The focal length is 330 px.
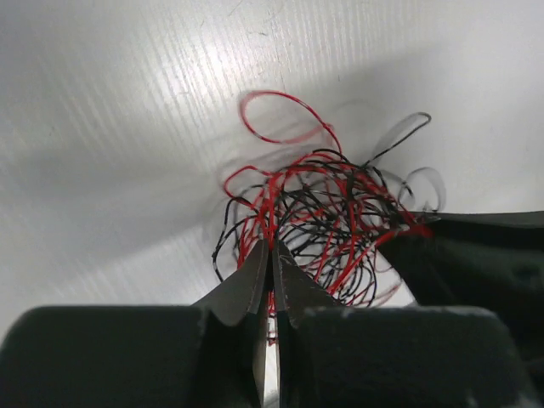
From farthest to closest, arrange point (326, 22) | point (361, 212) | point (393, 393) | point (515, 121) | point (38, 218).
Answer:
point (515, 121) > point (361, 212) > point (326, 22) > point (38, 218) > point (393, 393)

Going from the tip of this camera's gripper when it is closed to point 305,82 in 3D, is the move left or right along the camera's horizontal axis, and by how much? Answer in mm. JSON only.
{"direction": "right", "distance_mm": 23}

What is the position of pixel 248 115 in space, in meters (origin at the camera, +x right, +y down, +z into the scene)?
(-0.008, -0.047, 0.166)

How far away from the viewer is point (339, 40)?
17.2cm

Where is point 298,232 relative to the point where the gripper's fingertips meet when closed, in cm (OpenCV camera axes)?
(2.1, -0.4, 4.3)

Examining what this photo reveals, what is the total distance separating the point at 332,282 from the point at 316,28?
145 mm

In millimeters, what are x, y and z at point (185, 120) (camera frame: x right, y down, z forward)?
(-36, -42, 156)

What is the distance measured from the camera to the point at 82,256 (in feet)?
0.52

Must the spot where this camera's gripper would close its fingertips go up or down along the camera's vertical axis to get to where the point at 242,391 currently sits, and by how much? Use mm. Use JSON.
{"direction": "down", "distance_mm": 20}

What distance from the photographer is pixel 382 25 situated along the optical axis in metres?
0.18

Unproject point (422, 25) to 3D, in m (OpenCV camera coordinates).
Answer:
(0.092, -0.106, 0.189)

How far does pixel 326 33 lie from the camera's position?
16.8cm

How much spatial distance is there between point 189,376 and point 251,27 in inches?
6.18

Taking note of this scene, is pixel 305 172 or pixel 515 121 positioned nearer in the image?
pixel 305 172

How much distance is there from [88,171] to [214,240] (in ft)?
0.23

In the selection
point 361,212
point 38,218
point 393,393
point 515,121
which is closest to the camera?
point 393,393

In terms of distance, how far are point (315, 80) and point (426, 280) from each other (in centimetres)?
12.1

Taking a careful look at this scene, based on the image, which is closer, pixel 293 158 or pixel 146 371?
pixel 146 371

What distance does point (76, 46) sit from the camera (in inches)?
5.19

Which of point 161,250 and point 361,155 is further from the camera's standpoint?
point 361,155

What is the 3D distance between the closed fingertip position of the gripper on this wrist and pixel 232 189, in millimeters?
41

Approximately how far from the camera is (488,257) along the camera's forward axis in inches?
6.64

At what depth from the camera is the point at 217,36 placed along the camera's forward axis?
14.9 cm

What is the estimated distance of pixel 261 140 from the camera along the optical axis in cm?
17.3

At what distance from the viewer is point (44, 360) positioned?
3.1cm

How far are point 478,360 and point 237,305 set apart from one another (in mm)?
56

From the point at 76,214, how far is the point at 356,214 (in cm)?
14.7
